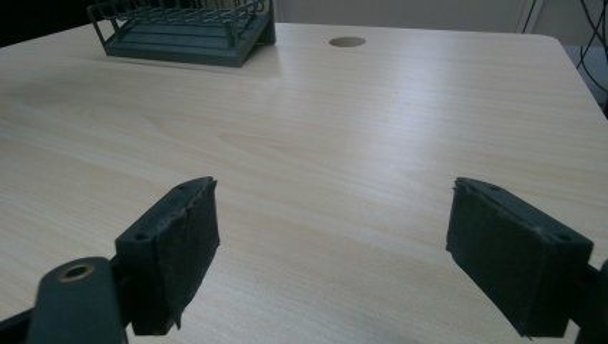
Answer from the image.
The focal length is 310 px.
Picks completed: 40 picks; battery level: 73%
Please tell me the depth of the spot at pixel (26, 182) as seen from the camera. 22.0 centimetres
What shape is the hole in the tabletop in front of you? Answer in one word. Round
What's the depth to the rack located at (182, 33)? 41.0 centimetres
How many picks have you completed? 40 picks
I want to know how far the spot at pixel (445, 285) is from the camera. 14.4 centimetres
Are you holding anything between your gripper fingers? No, nothing
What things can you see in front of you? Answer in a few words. Table, dark rack, cables, gripper fingers
